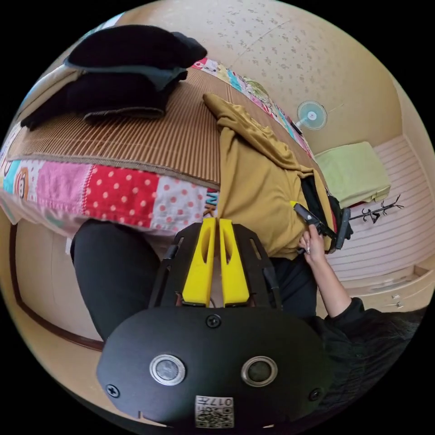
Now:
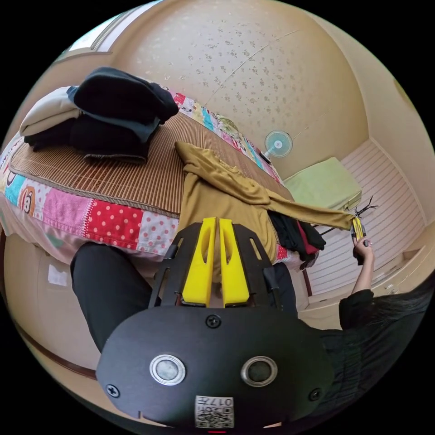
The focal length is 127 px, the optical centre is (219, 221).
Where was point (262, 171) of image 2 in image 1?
[294, 141]
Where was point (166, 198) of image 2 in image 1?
[190, 159]
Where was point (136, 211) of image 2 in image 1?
[150, 176]
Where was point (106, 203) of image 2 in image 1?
[108, 168]
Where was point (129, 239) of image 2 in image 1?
[140, 215]
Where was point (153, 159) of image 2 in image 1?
[174, 113]
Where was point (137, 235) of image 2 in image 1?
[152, 209]
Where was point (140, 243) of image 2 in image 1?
[155, 218]
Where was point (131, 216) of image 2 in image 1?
[142, 184]
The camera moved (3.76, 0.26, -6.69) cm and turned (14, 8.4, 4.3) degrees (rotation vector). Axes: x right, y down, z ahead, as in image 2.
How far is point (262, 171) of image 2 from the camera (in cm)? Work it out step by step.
Match in image 1: (294, 141)
Lens distortion: too large to triangulate
Depth ≈ 106.9 cm
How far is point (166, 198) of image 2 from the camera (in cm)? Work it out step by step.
Match in image 1: (190, 159)
Lens distortion: too large to triangulate
Depth ≈ 28.4 cm
